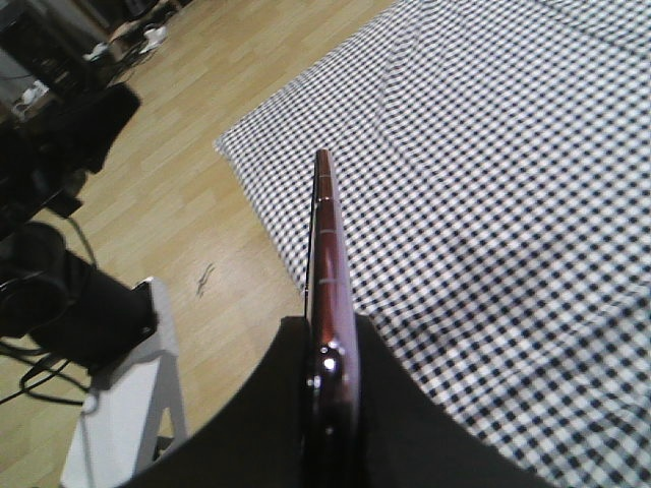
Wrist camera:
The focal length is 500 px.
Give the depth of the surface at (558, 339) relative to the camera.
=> 24.0 inches
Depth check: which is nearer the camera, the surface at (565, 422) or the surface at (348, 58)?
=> the surface at (565, 422)
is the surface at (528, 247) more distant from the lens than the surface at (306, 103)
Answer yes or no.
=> no
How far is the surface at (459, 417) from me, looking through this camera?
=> 24.3 inches
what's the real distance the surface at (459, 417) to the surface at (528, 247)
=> 9.9 inches
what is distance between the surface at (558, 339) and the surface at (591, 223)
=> 6.8 inches
